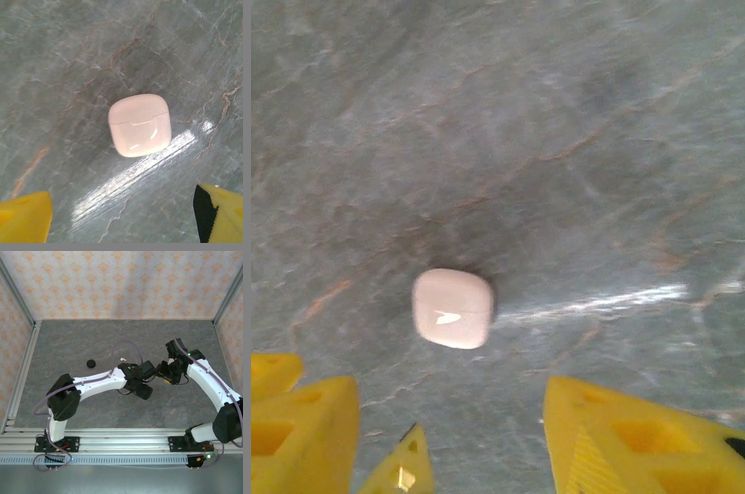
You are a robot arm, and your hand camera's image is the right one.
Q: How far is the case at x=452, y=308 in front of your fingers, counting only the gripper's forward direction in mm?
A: 116 mm along the approach axis.
